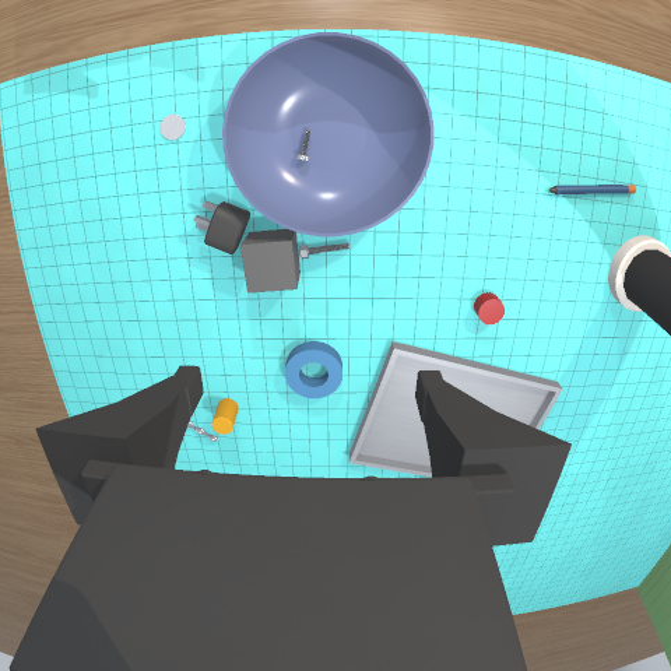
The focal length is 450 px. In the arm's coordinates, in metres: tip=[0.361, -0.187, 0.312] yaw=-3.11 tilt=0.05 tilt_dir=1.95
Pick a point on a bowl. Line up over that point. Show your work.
Bowl: at (347, 137)
Going straight down, the gripper lands at: (323, 207)
Gap right in the image ≈ 0.021 m
Gap up in the image ≈ 0.064 m
Image right, in the arm's axes = (cos(yaw), sin(yaw)) = (cos(-3.11), sin(-3.11)) = (-1.000, -0.032)
Image up, in the arm's axes = (-sin(yaw), cos(yaw)) = (0.032, -1.000)
Move = gap right × image right + gap up × image up = 0.021 × (-1.000, -0.032) + 0.064 × (0.032, -1.000) = (-0.019, -0.065) m
Target = tip + move = (0.361, -0.187) + (-0.019, -0.065) = (0.342, -0.252) m
Distance to move = √((-0.019)² + (-0.065)²) = 0.068 m
Lined up before moving (within 0.02 m)? 0.068 ≥ 0.02, so no
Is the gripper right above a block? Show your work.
Block: at (270, 260)
Going straight down, the gripper lands at: (323, 207)
Gap right in the image ≈ -0.047 m
Gap up in the image ≈ -0.044 m
Image right, in the arm's axes = (cos(yaw), sin(yaw)) = (cos(-3.11), sin(-3.11)) = (-1.000, -0.032)
Image up, in the arm's axes = (-sin(yaw), cos(yaw)) = (0.032, -1.000)
Move = gap right × image right + gap up × image up = -0.047 × (-1.000, -0.032) + (-0.044) × (0.032, -1.000) = (0.046, 0.046) m
Target = tip + move = (0.361, -0.187) + (0.046, 0.046) = (0.407, -0.141) m
Distance to move = √(0.046² + 0.046²) = 0.065 m
Lined up (within 0.02 m)? 0.065 ≥ 0.02, so no
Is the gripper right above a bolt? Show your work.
Bolt: at (320, 249)
Going straight down, the gripper lands at: (323, 207)
Gap right in the image ≈ -0.003 m
Gap up in the image ≈ -0.044 m
Image right, in the arm's axes = (cos(yaw), sin(yaw)) = (cos(-3.11), sin(-3.11)) = (-1.000, -0.032)
Image up, in the arm's axes = (-sin(yaw), cos(yaw)) = (0.032, -1.000)
Move = gap right × image right + gap up × image up = -0.003 × (-1.000, -0.032) + (-0.044) × (0.032, -1.000) = (0.002, 0.044) m
Target = tip + move = (0.361, -0.187) + (0.002, 0.044) = (0.363, -0.143) m
Distance to move = √(0.002² + 0.044²) = 0.044 m
Lined up (within 0.02 m)? 0.044 ≥ 0.02, so no
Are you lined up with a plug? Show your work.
Plug: at (224, 225)
Going straight down, the gripper lands at: (323, 207)
Gap right in the image ≈ -0.091 m
Gap up in the image ≈ -0.013 m
Image right, in the arm's axes = (cos(yaw), sin(yaw)) = (cos(-3.11), sin(-3.11)) = (-1.000, -0.032)
Image up, in the arm's axes = (-sin(yaw), cos(yaw)) = (0.032, -1.000)
Move = gap right × image right + gap up × image up = -0.091 × (-1.000, -0.032) + (-0.013) × (0.032, -1.000) = (0.091, 0.016) m
Target = tip + move = (0.361, -0.187) + (0.091, 0.016) = (0.452, -0.171) m
Distance to move = √(0.091² + 0.016²) = 0.092 m
Lined up (within 0.02 m)? 0.092 ≥ 0.02, so no
